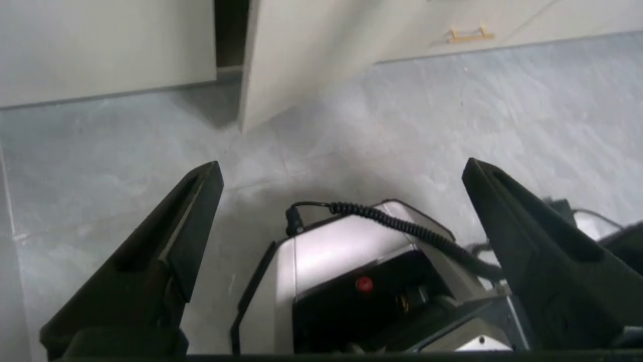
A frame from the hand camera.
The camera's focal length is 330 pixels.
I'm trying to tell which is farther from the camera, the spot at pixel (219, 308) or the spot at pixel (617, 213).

spot at pixel (617, 213)

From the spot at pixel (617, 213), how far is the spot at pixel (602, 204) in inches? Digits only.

3.0

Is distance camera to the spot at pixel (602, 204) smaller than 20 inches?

No.

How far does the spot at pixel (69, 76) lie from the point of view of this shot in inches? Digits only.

20.3

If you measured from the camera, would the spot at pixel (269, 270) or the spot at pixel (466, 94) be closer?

spot at pixel (269, 270)

